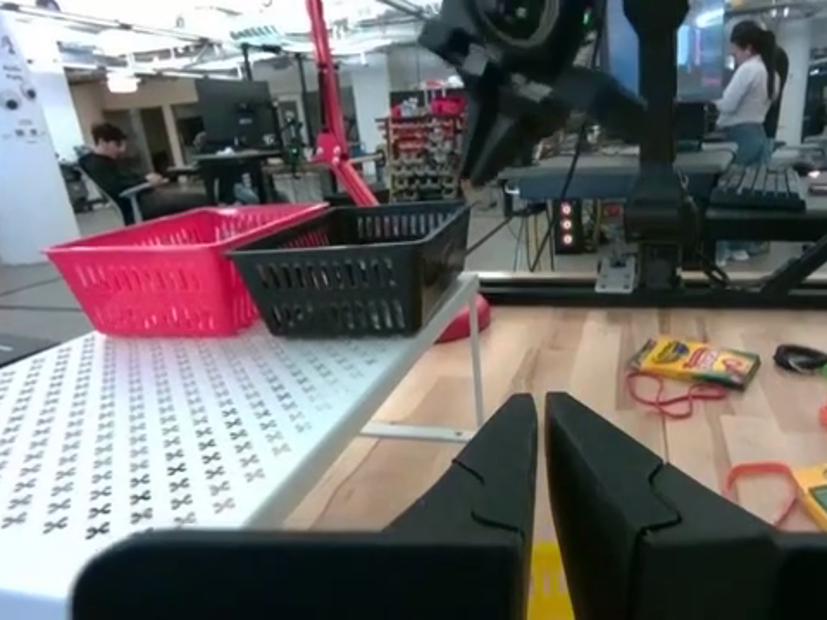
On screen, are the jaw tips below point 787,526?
Nope.

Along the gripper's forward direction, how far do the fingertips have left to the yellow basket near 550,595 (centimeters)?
13

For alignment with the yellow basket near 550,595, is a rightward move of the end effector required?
Yep.

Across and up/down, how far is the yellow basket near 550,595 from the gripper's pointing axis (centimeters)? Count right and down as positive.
2, 19

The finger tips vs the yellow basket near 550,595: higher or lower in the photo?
Higher.

